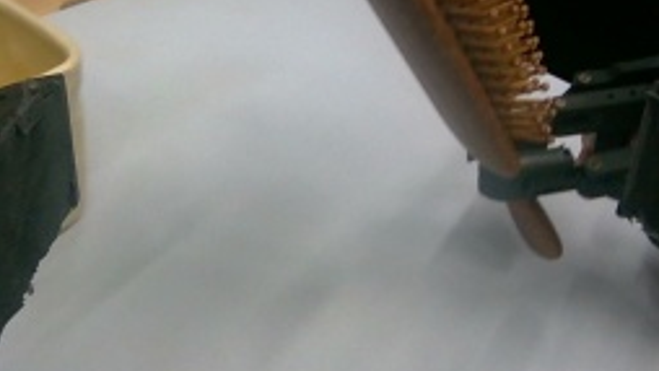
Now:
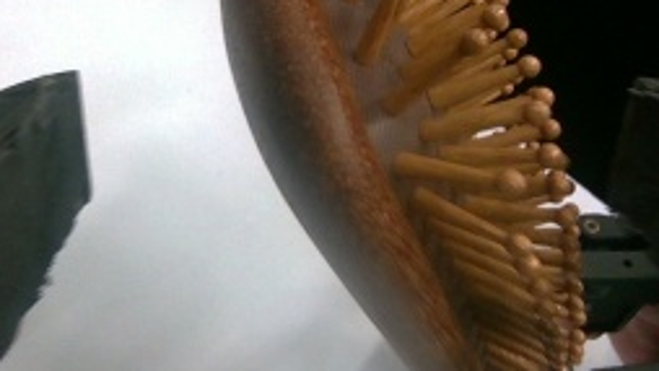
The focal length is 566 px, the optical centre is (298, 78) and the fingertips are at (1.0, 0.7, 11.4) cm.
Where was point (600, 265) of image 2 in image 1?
[589, 101]
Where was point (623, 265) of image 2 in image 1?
[607, 98]
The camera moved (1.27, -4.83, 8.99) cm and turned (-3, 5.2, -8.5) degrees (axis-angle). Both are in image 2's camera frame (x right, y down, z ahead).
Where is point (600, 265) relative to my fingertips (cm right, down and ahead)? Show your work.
In image 1: (589, 101)
Lens distortion: small
Without the rotation = (589, 101) rotated by (3, -5.2, 8.5) degrees = (522, 108)
Shift in y = 108 − 265 = -157 px
Pixels from centre = 108 − 78 = 30 px
Depth = (focal length × move down − pixels from centre × move ahead) / shift = (566 × (-4.83) − 30 × 8.99) / (-157) = (-2733.78 − 269.7) / (-157) = -3003.48 / (-157) = 19.1 cm
Right of the camera = (x − centre x) × depth / focal length = (600 − 298) × 19.1 / 566 = 10.2 cm
Down from the camera = (y − centre y) × depth / focal length = (265 − 78) × 19.1 / 566 = 6.3 cm
From the fingertips = (right, down, depth) − fingertips = (10.2, 6.3, 19.1) − (1.0, 0.7, 11.4) = (9.2, 5.6, 7.7) cm
Between the fingers? no
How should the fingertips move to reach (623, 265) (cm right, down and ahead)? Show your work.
In image 1: (607, 98)
Lens distortion: small
Without the rotation = (607, 98) rotated by (3, -5.2, 8.5) degrees = (539, 108)
Shift in y = 108 − 265 = -157 px
Pixels from centre = 108 − 78 = 30 px
Depth = (focal length × move down − pixels from centre × move ahead) / shift = (566 × (-4.83) − 30 × 8.99) / (-157) = (-2733.78 − 269.7) / (-157) = -3003.48 / (-157) = 19.1 cm
Right of the camera ≈ 11.1 cm
Down from the camera ≈ 6.4 cm
From the fingertips = (right, down, depth) − fingertips = (11.1, 6.4, 19.1) − (1.0, 0.7, 11.4) = (10.1, 5.7, 7.7) cm
Between the fingers? no
